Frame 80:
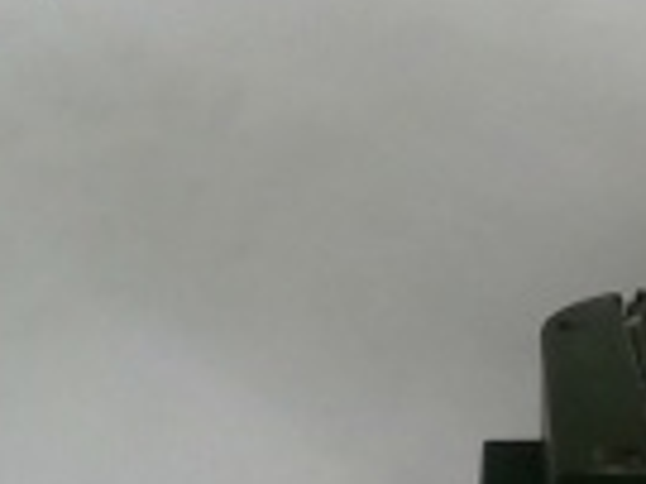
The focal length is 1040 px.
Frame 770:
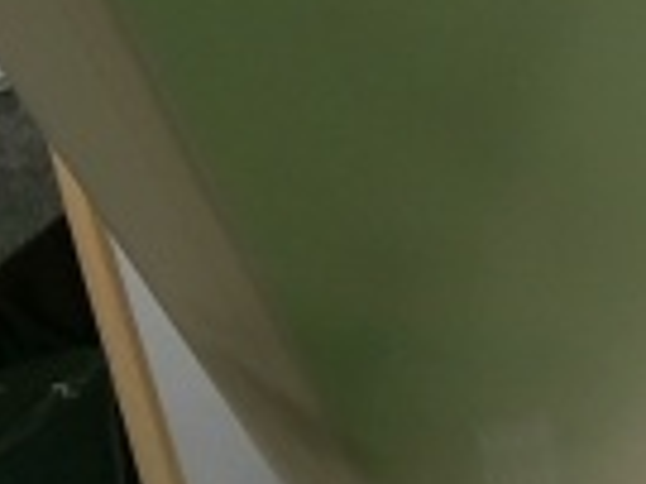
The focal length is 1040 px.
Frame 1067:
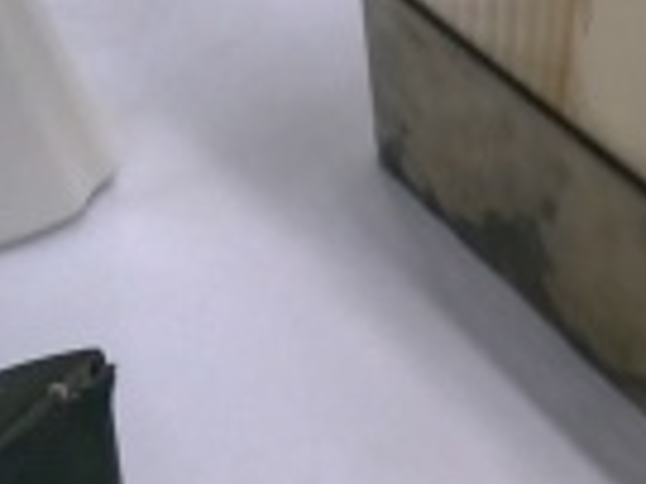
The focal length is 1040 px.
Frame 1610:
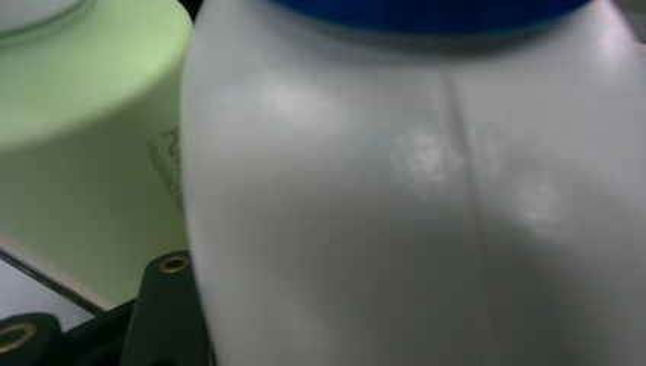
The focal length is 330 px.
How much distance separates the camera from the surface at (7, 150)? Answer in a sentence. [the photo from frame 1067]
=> From where the picture was taken, the surface at (7, 150) is about 29.6 cm away.
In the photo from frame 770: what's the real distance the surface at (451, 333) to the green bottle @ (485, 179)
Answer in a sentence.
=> distance from the surface at (451, 333) to the green bottle @ (485, 179) is roughly 1.9 cm
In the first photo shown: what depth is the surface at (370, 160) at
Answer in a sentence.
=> The surface at (370, 160) lies at roughly 19.1 cm from the camera.
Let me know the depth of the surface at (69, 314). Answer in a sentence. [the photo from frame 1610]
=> Looking through the camera, the surface at (69, 314) is about 21.6 cm away.
